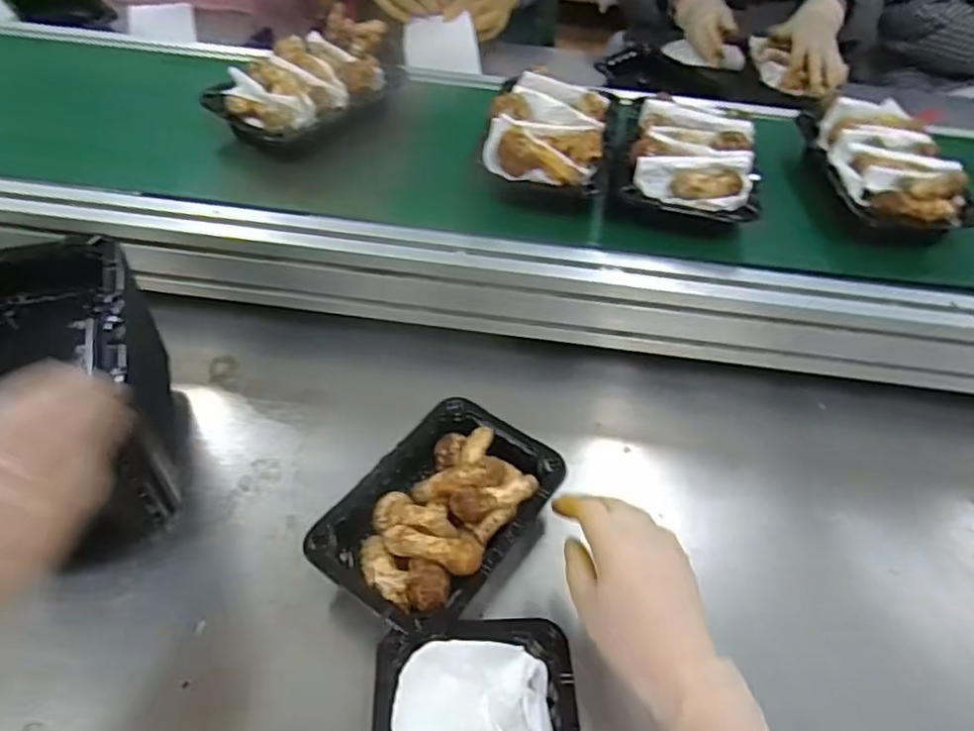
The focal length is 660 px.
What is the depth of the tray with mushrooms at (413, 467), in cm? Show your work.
Endpoints: (505, 422), (361, 602)
Actual span ≈ 18.0 cm
Apparent span = sqrt((505 - 361)^2 + (602 - 422)^2) = 231 px
Distance = focal length * actual span / apparent span = 660 * 18.0 / 231 = 51.4 cm
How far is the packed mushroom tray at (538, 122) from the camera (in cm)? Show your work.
Endpoints: (490, 119), (604, 144)
Actual span ≈ 11.4 cm
Apparent span = sqrt((604 - 490)^2 + (144 - 119)^2) = 117 px
Distance = focal length * actual span / apparent span = 660 * 11.4 / 117 = 64.3 cm
